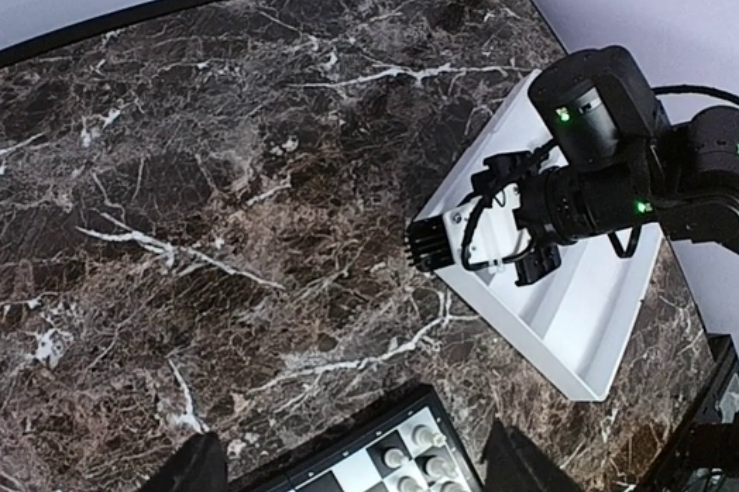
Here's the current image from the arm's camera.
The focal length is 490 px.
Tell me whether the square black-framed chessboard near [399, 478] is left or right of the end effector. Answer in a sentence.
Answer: To line up with the square black-framed chessboard, the gripper must shift right.
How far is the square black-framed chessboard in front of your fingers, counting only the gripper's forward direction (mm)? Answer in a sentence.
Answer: Ignoring sideways offset, the square black-framed chessboard is ahead of the fingertips along the approach axis by 161 mm.
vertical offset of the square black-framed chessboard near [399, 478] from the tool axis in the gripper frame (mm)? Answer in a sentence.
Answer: The up/down offset of the square black-framed chessboard near [399, 478] from the tool axis, in the gripper frame, is 257 mm down.
